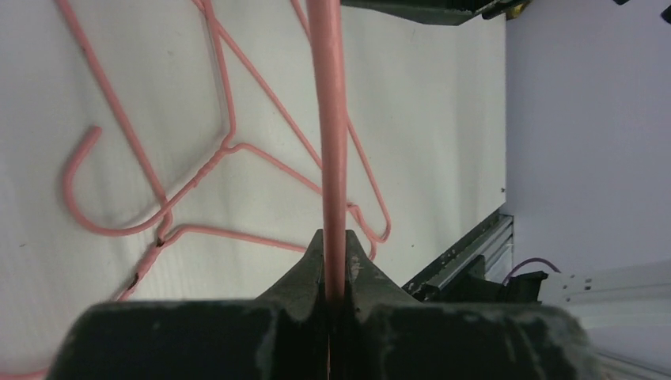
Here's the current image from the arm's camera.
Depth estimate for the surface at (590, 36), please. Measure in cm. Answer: 62.1 cm.
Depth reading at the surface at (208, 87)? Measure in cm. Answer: 22.7 cm.
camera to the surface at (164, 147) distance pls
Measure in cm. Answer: 20.9 cm.
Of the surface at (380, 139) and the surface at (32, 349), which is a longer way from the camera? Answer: The surface at (380, 139).
